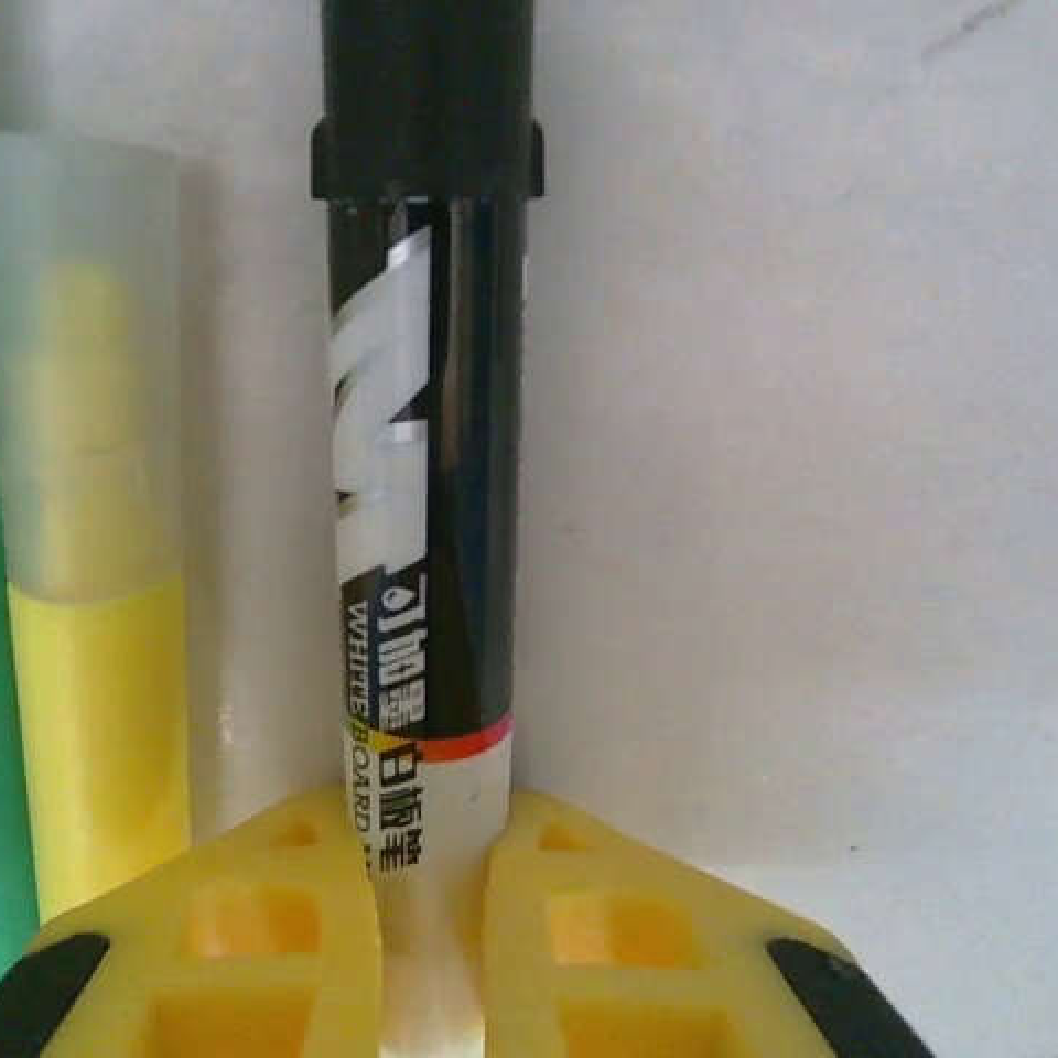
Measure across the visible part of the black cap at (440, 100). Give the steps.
Actual size ~ 1.4 cm
Endpoints: (325, 100), (530, 100)
Size in pixels = 530 - 325 = 205 px
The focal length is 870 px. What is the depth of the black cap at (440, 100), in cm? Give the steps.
Distance = focal length * actual size / size in pixels = 870 * 1.4 / 205 = 5.9 cm
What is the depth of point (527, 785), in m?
0.090
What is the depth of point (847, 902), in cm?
9.5
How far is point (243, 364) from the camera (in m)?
0.076
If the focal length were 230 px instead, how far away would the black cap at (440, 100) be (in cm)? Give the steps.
Distance = focal length * actual size / size in pixels = 230 * 1.4 / 205 = 1.6 cm
